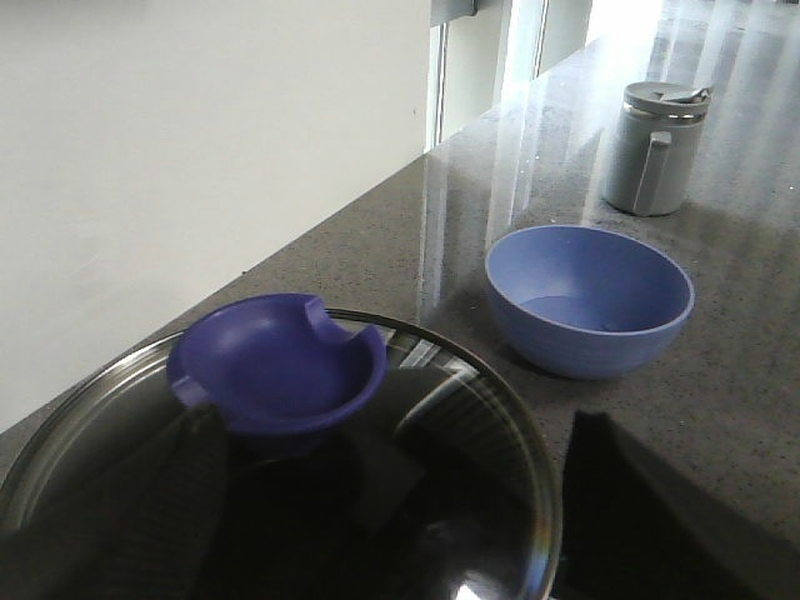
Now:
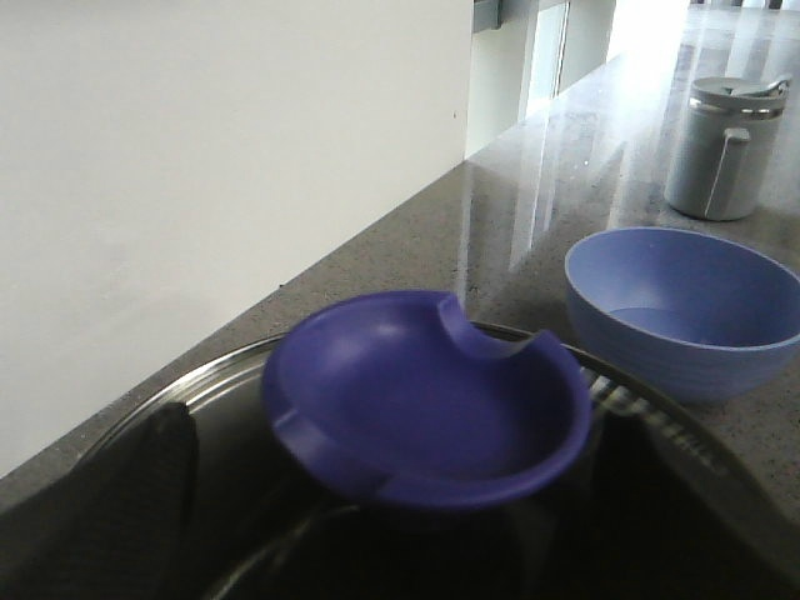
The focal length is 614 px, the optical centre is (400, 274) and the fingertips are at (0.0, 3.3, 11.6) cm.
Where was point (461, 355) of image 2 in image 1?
[317, 340]
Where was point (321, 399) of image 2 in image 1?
[210, 370]
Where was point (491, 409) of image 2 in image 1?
[330, 377]
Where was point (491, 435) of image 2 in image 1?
[325, 394]
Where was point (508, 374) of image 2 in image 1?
[345, 353]
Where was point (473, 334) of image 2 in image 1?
[327, 325]
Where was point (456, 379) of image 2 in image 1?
[312, 357]
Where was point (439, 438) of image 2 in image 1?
[291, 395]
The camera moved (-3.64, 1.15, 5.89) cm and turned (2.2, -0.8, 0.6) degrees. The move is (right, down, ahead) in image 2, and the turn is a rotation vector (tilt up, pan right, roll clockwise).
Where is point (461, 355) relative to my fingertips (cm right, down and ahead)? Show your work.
Same point in image 1: (317, 340)
Lens distortion: small
Corrected for the turn = (317, 340) rotated by (-2.2, 0.8, -0.6) degrees = (326, 365)
Parallax in x = 326 − 461 = -135 px
Pixels from centre = 326 − 400 = -74 px
Depth = (focal length × move right − pixels from centre × move ahead) ÷ parallax = (614 × (-3.64) − (-74) × 5.89) ÷ (-135) = (-2234.96 − (-435.86)) ÷ (-135) = -1799.1 ÷ (-135) = 13.3 cm
Right of the camera = (x − centre x) × depth ÷ focal length = (461 − 400) × 13.3 ÷ 614 = 1.3 cm
Down from the camera = (y − centre y) × depth ÷ focal length = (355 − 274) × 13.3 ÷ 614 = 1.8 cm
Offset = (right, down, depth) − fingertips = (1.3, 1.8, 13.3) − (0.0, 3.3, 11.6) = (1.3, -1.5, 1.7) cm
Between the fingers? no
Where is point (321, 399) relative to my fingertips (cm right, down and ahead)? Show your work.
Same point in image 1: (210, 370)
Lens distortion: small
Corrected for the turn = (210, 370) rotated by (-2.2, 0.8, -0.6) degrees = (219, 396)
Parallax in x = 219 − 321 = -102 px
Pixels from centre = 219 − 400 = -181 px
Depth = (focal length × move right − pixels from centre × move ahead) ÷ parallax = (614 × (-3.64) − (-181) × 5.89) ÷ (-102) = (-2234.96 − (-1066.09)) ÷ (-102) = -1168.87 ÷ (-102) = 11.5 cm
Right of the camera = (x − centre x) × depth ÷ focal length = (321 − 400) × 11.5 ÷ 614 = -1.5 cm
Down from the camera = (y − centre y) × depth ÷ focal length = (399 − 274) × 11.5 ÷ 614 = 2.3 cm
Offset = (right, down, depth) − fingertips = (-1.5, 2.3, 11.5) − (0.0, 3.3, 11.6) = (-1.5, -1.0, -0.1) cm
Between the fingers? yes
